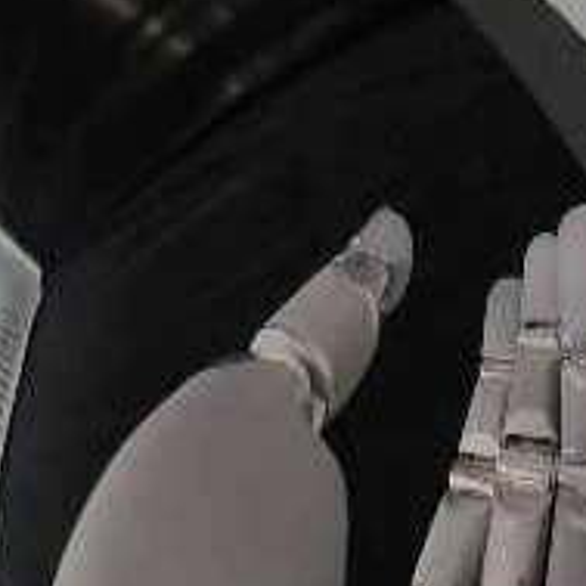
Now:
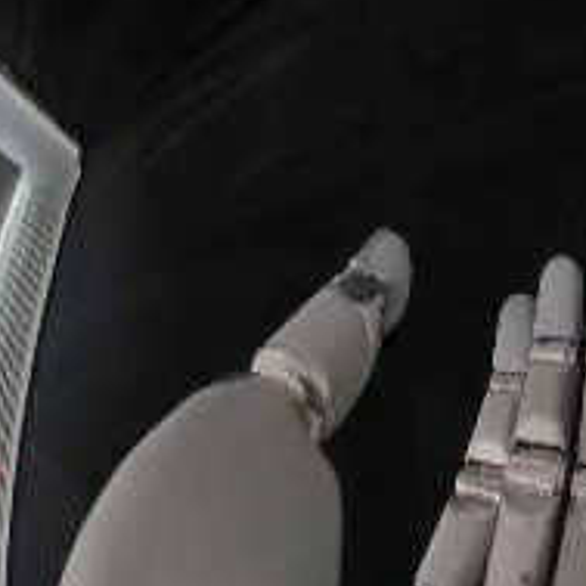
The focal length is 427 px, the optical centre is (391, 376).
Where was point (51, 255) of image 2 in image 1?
[15, 374]
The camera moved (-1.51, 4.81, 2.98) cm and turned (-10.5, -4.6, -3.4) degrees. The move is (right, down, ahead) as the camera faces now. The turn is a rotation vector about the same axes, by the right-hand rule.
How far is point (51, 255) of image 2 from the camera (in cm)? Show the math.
Same point in image 1: (15, 374)
Lens distortion: too large to triangulate
Estimated depth ≈ 147.1 cm
